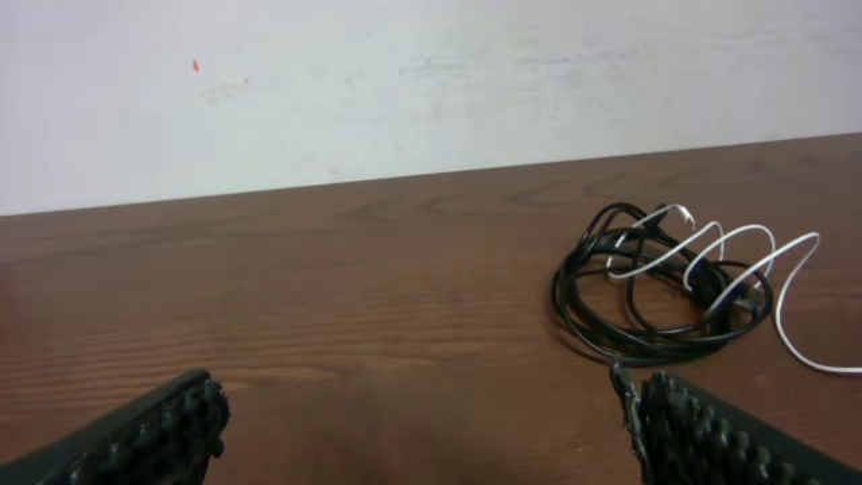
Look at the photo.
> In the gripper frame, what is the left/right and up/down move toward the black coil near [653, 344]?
right by 15.2 cm, then down by 12.3 cm
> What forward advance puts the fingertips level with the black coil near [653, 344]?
about 17.0 cm
